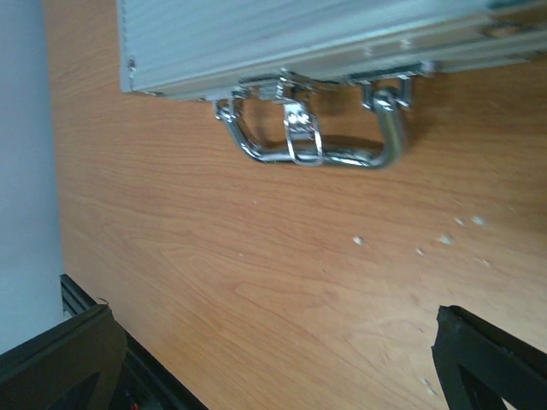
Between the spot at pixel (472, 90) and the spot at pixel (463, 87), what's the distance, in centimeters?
Roughly 0.3cm
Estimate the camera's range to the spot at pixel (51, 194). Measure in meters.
Roughly 0.582m
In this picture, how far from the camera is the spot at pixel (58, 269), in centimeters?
Roughly 61.0cm
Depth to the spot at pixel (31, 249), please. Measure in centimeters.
Roughly 57.5cm
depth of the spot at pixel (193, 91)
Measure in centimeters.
Roughly 17.9cm
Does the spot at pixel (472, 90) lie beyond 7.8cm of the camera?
Yes
